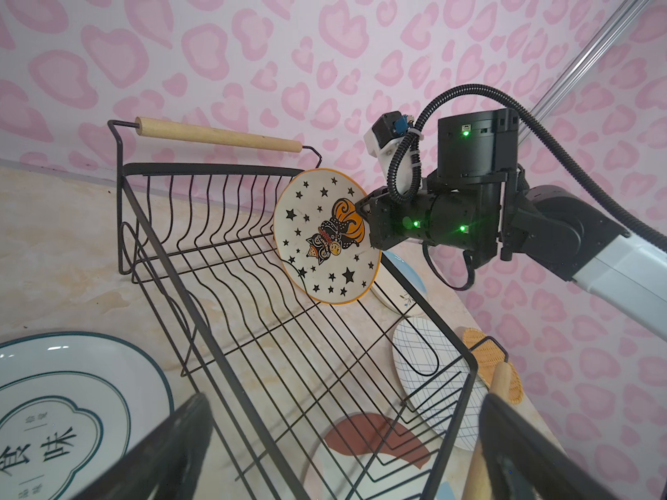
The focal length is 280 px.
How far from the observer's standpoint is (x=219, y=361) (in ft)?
0.757

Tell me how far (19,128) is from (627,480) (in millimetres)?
1272

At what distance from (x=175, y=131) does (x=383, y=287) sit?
1.685ft

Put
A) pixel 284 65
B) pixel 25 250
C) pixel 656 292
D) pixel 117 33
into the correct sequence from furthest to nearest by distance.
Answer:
pixel 284 65
pixel 117 33
pixel 25 250
pixel 656 292

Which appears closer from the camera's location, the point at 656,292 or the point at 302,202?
the point at 656,292

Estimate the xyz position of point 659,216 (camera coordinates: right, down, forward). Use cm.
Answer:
(70.6, -6.9, 58.1)

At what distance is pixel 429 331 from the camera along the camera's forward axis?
2.134 ft

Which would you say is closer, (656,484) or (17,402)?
(17,402)

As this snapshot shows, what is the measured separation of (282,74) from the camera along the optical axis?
500 mm

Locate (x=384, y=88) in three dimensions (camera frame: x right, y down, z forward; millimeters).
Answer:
(110, -317, 586)

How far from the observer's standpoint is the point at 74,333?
30.6 cm

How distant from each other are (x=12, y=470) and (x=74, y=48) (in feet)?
1.512

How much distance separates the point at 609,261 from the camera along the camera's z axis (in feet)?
0.730

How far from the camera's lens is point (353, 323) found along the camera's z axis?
552 mm

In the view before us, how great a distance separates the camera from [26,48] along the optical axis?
37.4 cm

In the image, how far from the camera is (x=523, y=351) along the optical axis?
757 mm

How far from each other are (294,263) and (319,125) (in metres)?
0.280

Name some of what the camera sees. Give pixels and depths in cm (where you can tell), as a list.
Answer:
- rectangular black wire dish rack (212,168)
- round cream starred plate (324,236): 47.9 cm
- round white black-rimmed plate (39,411): 27.2 cm
